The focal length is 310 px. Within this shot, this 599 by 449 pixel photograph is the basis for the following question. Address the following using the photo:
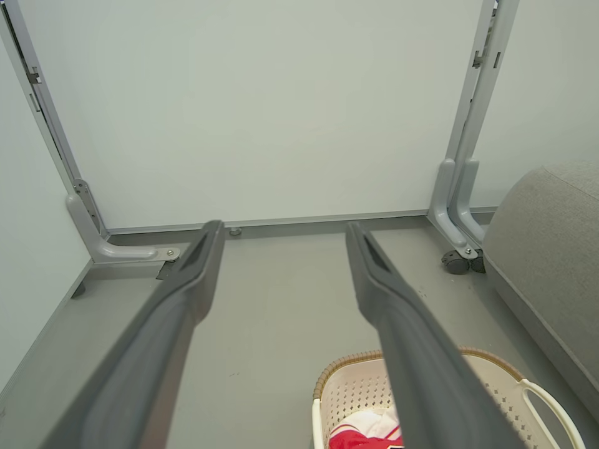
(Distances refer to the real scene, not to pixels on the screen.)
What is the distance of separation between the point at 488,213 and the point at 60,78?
123.6 cm

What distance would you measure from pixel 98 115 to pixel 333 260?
0.72 m

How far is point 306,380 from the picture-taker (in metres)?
0.60

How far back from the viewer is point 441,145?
0.86 metres

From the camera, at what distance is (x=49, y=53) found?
0.62m

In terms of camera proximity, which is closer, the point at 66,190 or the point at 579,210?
the point at 579,210

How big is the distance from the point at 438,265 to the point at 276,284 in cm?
46.4

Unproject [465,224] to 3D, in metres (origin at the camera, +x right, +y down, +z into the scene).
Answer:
(0.479, 0.000, 0.906)

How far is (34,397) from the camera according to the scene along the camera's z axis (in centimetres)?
52.5

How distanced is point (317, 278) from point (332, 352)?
22.5cm

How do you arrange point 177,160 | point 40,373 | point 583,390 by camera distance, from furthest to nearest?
point 177,160
point 40,373
point 583,390

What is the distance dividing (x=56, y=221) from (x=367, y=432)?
0.76 meters

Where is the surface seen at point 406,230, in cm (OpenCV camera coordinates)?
(34.9, 2.0, 102.2)

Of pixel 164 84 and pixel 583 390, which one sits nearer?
pixel 583 390

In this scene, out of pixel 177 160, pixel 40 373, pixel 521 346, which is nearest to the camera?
pixel 40 373

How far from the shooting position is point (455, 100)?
804mm

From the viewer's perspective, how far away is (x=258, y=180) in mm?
850

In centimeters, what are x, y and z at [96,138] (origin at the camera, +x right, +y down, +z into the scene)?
(-51.4, -22.1, 73.3)

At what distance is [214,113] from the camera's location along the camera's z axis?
74.4 cm

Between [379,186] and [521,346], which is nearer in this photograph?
[521,346]

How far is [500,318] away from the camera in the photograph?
28.58 inches

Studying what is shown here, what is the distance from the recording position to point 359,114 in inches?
31.13

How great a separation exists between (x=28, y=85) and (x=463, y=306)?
1.08 metres
